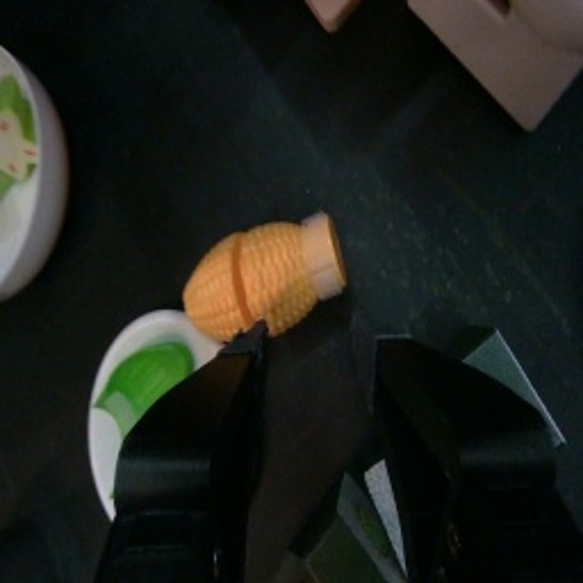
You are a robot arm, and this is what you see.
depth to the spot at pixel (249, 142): 19.5 cm
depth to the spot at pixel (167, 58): 21.1 cm
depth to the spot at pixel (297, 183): 18.7 cm
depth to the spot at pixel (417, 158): 17.3 cm
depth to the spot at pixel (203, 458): 7.2 cm
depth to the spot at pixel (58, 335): 22.0 cm
